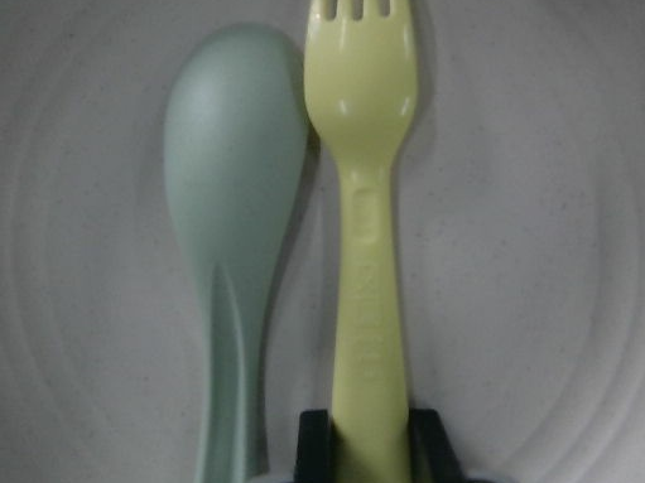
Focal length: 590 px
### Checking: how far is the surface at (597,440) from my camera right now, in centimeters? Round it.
Depth: 14 centimetres.

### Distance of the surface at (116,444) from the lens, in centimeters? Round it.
The camera is 16 centimetres from the surface at (116,444).

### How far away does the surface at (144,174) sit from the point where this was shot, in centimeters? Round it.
It's 15 centimetres away.

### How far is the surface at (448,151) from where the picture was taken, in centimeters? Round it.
The surface at (448,151) sits about 14 centimetres away.

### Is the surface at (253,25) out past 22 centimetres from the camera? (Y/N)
N

